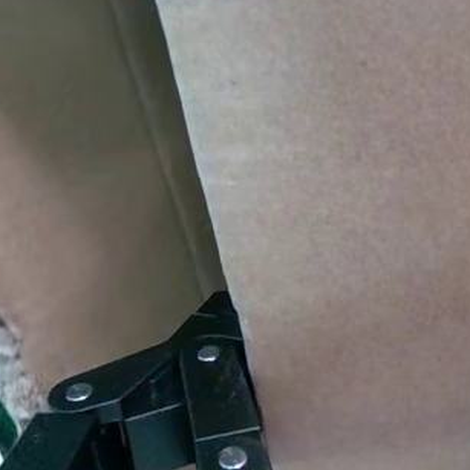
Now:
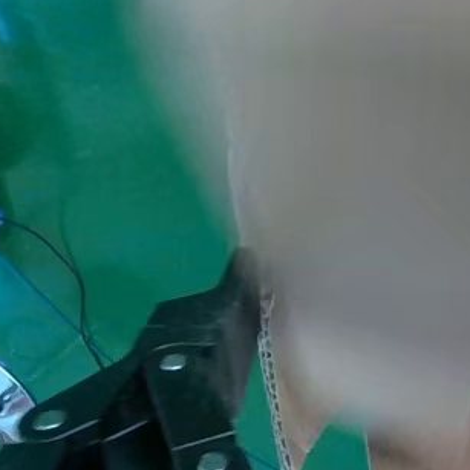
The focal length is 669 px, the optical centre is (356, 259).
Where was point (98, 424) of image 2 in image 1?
on the gripper
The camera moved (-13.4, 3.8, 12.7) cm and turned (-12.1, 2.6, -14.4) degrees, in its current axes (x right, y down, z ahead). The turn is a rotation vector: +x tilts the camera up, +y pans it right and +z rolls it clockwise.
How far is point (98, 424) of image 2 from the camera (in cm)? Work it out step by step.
Same point in image 1: it moves with the camera, so can't triangulate
Estimated depth ≈ 10.8 cm
